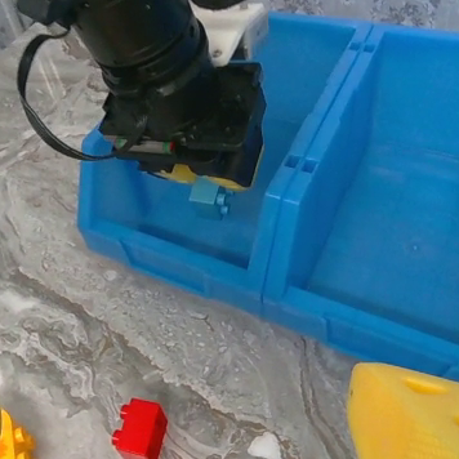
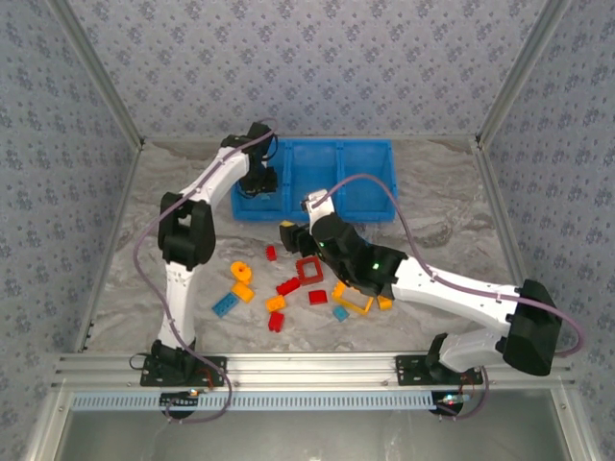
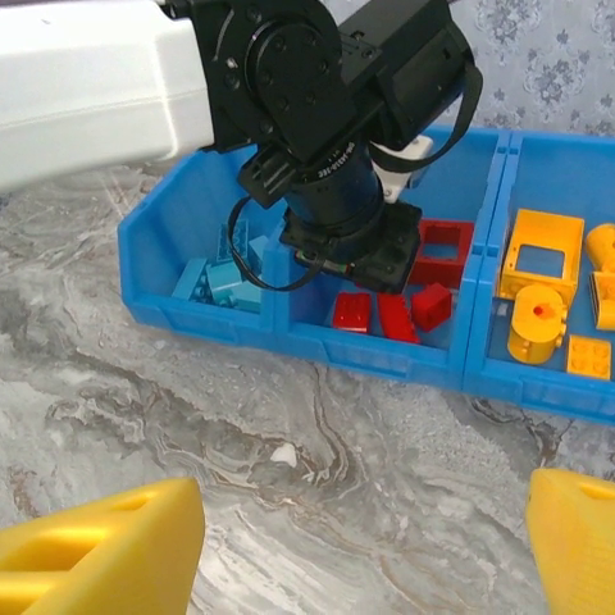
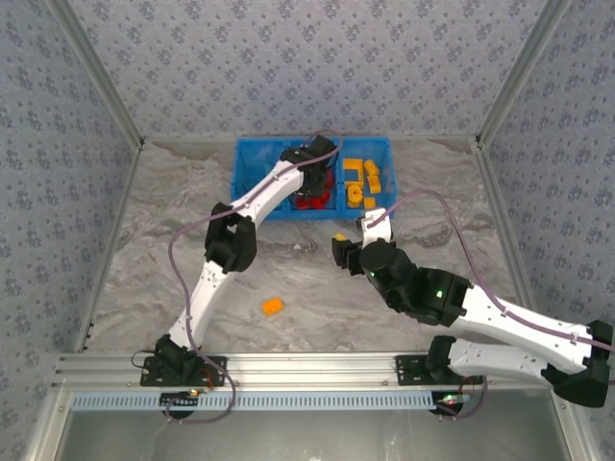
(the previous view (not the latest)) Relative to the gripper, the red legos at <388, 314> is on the right.
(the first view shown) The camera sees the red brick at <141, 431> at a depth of 30 cm.
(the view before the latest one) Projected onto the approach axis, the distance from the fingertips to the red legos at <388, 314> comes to 33 cm.
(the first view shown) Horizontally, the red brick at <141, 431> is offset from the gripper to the left.
